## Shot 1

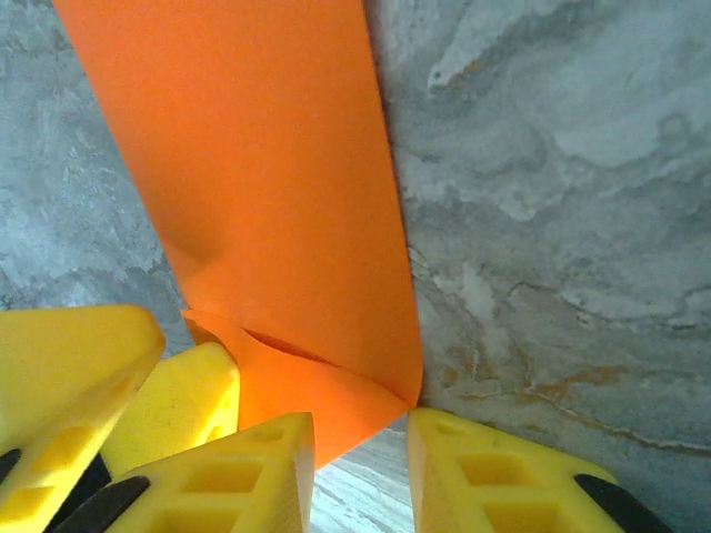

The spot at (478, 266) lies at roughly 3 inches from the camera.
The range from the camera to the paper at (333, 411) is 4 inches.
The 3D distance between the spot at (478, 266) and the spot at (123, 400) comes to 3 inches.
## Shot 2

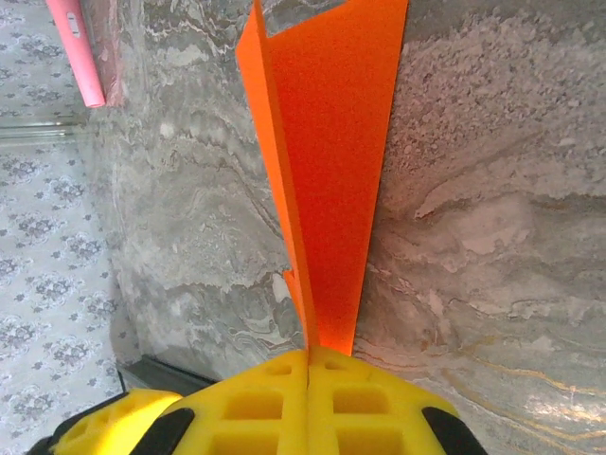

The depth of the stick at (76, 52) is 16 inches.
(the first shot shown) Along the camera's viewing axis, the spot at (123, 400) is 4 inches out.
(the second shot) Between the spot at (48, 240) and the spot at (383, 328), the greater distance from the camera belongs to the spot at (48, 240).
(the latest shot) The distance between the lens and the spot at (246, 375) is 3 inches.
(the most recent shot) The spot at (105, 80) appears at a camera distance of 17 inches.
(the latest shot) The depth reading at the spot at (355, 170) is 6 inches.
